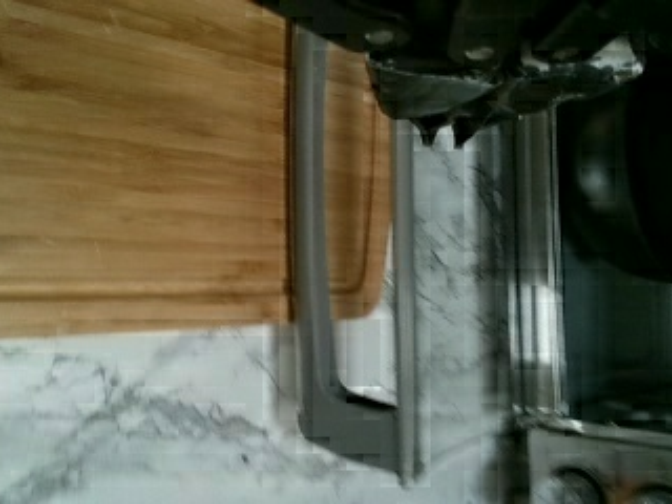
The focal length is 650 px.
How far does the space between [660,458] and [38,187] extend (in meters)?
0.36

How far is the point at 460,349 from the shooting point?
445mm

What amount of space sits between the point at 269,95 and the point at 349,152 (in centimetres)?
5.8

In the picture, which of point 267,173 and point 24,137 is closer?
point 24,137

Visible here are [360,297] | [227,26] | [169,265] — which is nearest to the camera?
[169,265]

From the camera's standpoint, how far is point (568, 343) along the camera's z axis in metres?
0.45

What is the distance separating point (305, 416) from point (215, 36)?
193 millimetres

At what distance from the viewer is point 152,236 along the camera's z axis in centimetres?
29.1

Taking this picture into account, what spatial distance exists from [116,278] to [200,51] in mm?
117

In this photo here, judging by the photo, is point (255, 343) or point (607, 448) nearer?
point (255, 343)

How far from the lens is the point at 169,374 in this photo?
311 millimetres

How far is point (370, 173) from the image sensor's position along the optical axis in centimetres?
37.6

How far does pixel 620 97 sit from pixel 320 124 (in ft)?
0.69

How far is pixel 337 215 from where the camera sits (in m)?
0.36

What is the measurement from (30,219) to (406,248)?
16.4 centimetres

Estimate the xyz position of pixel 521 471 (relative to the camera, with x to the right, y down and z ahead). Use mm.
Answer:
(126, 148, 442)

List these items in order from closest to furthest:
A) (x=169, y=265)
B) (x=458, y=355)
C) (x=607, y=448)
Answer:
(x=169, y=265), (x=607, y=448), (x=458, y=355)

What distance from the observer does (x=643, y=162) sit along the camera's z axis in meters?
0.48

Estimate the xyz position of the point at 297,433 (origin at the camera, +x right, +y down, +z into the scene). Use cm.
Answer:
(-2.1, 10.0, 35.6)

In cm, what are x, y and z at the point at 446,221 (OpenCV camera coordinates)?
(7.6, -2.1, 44.5)

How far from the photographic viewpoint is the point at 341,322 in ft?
1.25

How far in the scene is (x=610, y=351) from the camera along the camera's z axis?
50.5 cm

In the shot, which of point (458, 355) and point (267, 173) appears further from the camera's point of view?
point (458, 355)
